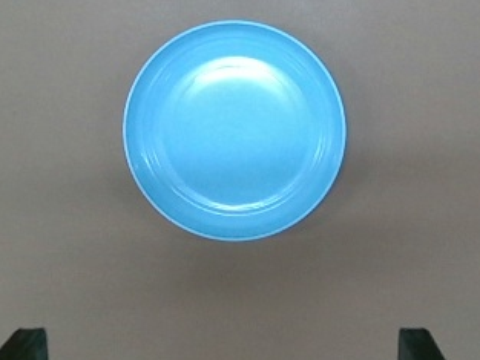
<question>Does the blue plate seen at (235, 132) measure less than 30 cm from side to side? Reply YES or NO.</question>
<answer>YES</answer>
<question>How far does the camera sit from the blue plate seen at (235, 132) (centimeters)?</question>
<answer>54.7</answer>
